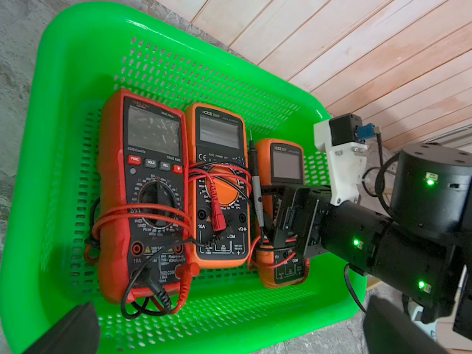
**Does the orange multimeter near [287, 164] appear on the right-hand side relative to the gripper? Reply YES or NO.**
YES.

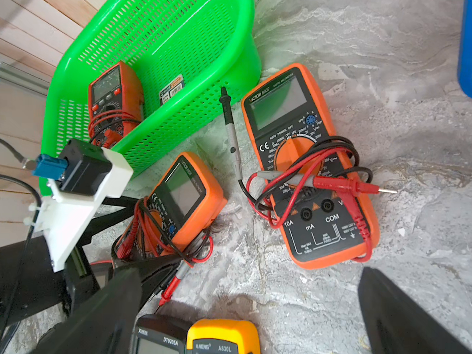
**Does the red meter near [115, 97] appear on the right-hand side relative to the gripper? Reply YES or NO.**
NO.

